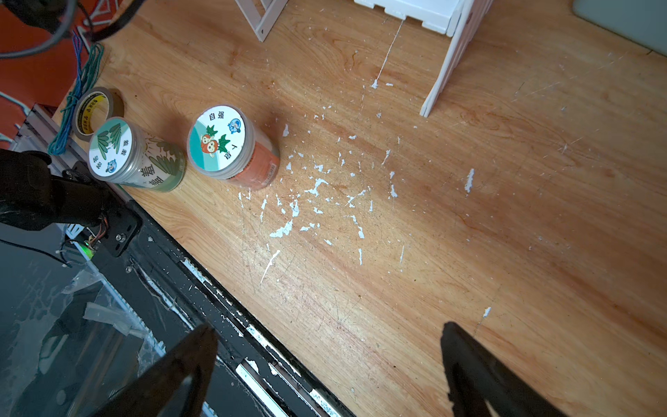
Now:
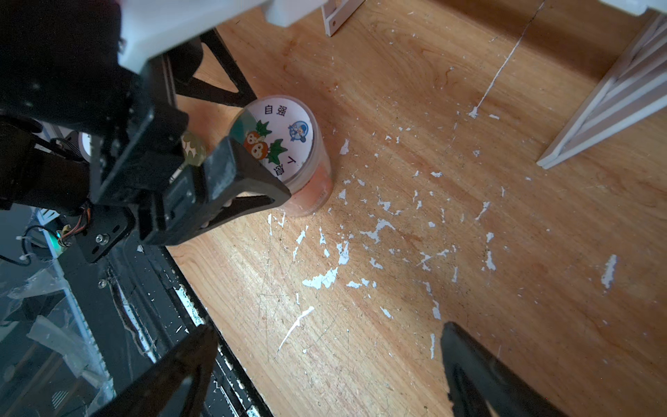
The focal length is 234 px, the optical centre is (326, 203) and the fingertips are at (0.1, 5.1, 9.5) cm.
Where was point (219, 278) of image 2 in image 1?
[211, 246]
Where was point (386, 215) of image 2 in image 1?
[321, 175]
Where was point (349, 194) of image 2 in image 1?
[293, 165]
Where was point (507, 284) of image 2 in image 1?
[405, 204]
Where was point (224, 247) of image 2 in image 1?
[211, 224]
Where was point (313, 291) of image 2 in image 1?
[278, 239]
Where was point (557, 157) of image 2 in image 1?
[431, 106]
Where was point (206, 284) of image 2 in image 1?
[203, 252]
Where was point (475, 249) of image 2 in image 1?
[382, 185]
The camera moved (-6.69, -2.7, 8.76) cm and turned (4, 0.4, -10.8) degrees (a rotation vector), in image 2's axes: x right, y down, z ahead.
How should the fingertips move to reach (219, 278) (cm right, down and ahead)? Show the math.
Same point in image 1: (211, 246)
Lens distortion: small
Corrected for the turn = (211, 246) rotated by (-4, -0.4, 10.8) degrees = (200, 240)
Parallax in y = 240 − 278 = -38 px
Pixels from centre = 240 − 203 = 37 px
Depth = (focal length × move down − pixels from centre × move ahead) ÷ parallax = (234 × (-2.7) − 37 × 8.76) ÷ (-38) = (-631.8 − 324.12) ÷ (-38) = -955.92 ÷ (-38) = 25.2 cm
Right of the camera ≈ -11.5 cm
Down from the camera ≈ 7.5 cm
Offset = (right, down, depth) − fingertips = (-11.5, 7.5, 25.2) − (0.1, 5.1, 9.5) = (-11.6, 2.4, 15.7) cm
Between the fingers? no
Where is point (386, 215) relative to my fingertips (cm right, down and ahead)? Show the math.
Same point in image 1: (321, 175)
Lens distortion: small
Corrected for the turn = (321, 175) rotated by (-4, -0.4, 10.8) degrees = (323, 191)
Parallax in x = 323 − 386 = -63 px
Pixels from centre = 323 − 326 = -3 px
Depth = (focal length × move right − pixels from centre × move ahead) ÷ parallax = (234 × (-6.69) − (-3) × 8.76) ÷ (-63) = (-1565.46 − (-26.28)) ÷ (-63) = -1539.18 ÷ (-63) = 24.4 cm
Right of the camera ≈ 6.2 cm
Down from the camera ≈ 1.1 cm
Offset = (right, down, depth) − fingertips = (6.2, 1.1, 24.4) − (0.1, 5.1, 9.5) = (6.1, -4.0, 14.9) cm
Between the fingers? no
